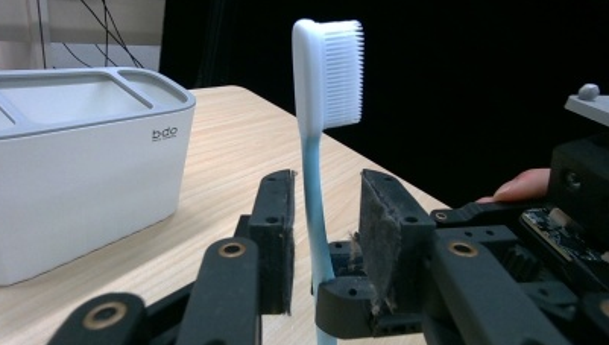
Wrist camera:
Depth check: is point (x=157, y=248) in front of the light blue toothbrush at (x=316, y=105) from the camera's point of view? No.
Depth check: is point (x=286, y=34) in front of point (x=555, y=286) from the camera's point of view? No.
Depth check: is point (x=231, y=224) in front of point (x=49, y=228) from the camera's point of view? No.
Depth check: is point (x=337, y=233) in front of point (x=85, y=61) from the camera's point of view? Yes.
